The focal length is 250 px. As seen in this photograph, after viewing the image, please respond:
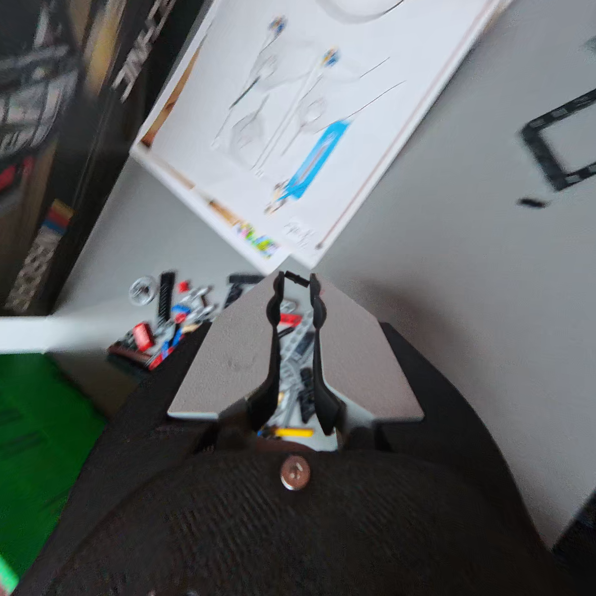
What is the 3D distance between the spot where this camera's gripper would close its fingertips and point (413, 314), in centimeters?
10.3

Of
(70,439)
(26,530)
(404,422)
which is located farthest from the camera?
(70,439)

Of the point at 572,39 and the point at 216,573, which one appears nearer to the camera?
the point at 216,573

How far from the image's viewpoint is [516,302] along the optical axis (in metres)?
0.184

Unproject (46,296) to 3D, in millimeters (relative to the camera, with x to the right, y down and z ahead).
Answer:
(-227, -2, 226)

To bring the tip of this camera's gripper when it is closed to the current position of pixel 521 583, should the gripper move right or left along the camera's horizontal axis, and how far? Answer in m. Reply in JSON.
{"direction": "right", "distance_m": 0.034}

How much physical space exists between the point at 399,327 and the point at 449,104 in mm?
182

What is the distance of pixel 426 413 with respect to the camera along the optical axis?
0.212 feet

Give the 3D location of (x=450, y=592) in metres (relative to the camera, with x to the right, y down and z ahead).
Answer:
(0.023, 0.044, 0.037)

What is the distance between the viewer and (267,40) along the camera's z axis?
20.4 centimetres

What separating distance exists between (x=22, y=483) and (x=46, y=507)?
20 millimetres

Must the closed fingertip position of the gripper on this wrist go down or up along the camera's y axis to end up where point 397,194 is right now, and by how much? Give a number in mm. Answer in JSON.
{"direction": "up", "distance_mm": 68}

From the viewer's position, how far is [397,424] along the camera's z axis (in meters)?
0.062

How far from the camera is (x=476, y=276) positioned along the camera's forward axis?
0.189 metres

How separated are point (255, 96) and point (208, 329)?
22.0cm

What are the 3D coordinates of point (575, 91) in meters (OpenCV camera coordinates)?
(0.208, -0.155, 0.187)

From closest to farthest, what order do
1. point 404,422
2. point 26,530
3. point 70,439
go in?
point 404,422 → point 26,530 → point 70,439

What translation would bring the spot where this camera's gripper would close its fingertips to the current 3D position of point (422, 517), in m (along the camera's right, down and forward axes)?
(0.022, 0.054, -0.108)

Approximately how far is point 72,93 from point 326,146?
0.627 ft

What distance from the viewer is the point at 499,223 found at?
189mm

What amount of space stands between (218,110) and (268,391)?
252 millimetres

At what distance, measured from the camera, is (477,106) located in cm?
19.6

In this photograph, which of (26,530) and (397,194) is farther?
(397,194)

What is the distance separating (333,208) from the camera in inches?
8.11

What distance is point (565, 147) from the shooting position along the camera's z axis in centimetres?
18.6

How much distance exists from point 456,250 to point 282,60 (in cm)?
20.7

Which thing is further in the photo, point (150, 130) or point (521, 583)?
point (150, 130)
